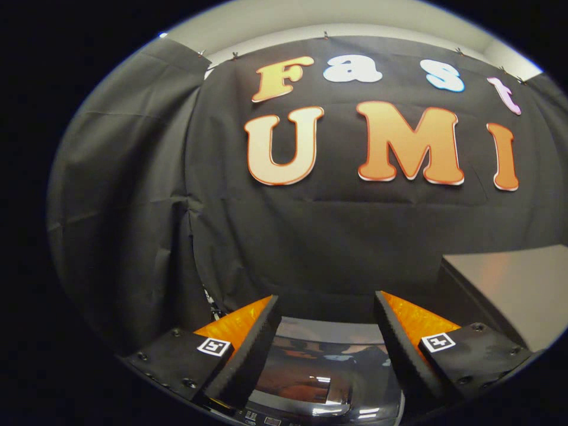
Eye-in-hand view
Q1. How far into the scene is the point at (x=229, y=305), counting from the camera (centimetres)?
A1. 81

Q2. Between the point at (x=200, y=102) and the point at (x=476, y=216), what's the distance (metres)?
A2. 1.32

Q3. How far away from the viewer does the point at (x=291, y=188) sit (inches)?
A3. 27

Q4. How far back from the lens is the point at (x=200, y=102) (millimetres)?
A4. 771

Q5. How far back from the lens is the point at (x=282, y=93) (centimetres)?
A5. 65

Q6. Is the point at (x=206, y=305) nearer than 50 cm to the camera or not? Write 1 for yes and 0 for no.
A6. 0

